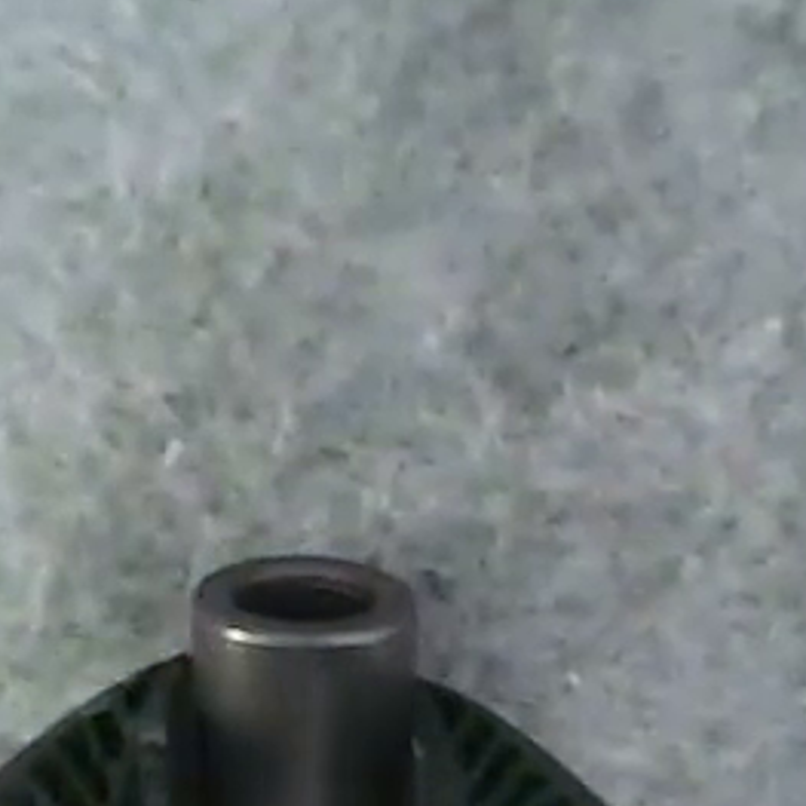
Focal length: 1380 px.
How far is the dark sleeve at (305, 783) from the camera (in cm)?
11.6
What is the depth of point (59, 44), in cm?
11.6
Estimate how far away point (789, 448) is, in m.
0.119
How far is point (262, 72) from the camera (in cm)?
11.5
